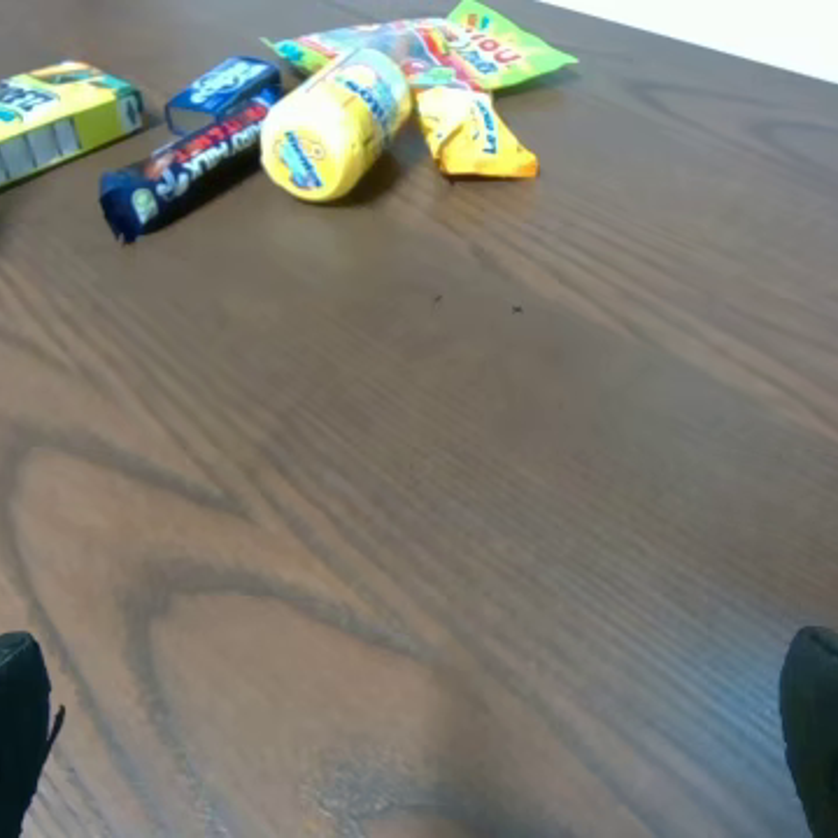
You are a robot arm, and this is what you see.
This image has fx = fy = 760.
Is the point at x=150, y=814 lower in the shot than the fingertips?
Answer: Yes
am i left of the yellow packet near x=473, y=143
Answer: Yes
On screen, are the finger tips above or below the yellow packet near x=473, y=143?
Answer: Below
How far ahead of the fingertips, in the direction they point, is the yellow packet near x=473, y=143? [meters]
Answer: 0.379
